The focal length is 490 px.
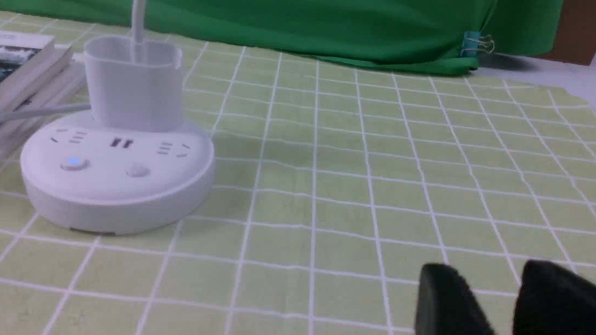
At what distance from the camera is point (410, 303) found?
31.3 cm

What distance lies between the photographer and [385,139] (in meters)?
0.481

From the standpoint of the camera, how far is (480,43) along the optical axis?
0.630 meters

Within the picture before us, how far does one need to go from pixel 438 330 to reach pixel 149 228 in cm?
27.4

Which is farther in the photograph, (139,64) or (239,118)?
(239,118)

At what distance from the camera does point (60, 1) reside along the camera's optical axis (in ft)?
2.046

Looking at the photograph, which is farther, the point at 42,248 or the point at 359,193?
the point at 359,193

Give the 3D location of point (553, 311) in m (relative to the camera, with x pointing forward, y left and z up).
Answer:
(0.109, -0.056, -0.032)

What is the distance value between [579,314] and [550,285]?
0.033 feet

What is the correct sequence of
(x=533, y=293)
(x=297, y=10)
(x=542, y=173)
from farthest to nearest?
(x=297, y=10), (x=542, y=173), (x=533, y=293)

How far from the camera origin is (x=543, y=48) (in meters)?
0.667

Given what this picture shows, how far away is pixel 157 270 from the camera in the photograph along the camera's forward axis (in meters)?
0.307

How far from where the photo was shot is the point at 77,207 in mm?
315

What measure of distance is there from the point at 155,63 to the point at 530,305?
12.74 inches

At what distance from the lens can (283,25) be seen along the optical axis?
62.4cm

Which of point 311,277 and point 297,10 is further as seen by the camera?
point 297,10

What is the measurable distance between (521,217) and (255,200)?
218 mm

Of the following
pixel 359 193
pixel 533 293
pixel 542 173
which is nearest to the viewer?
pixel 533 293

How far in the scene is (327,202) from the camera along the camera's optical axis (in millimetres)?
387

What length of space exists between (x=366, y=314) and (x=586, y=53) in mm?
627

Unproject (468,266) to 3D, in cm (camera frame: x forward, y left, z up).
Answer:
(34.9, -12.1, -7.0)

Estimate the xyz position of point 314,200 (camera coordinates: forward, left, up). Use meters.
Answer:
(0.387, -0.013, -0.026)

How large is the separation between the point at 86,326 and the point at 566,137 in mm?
501
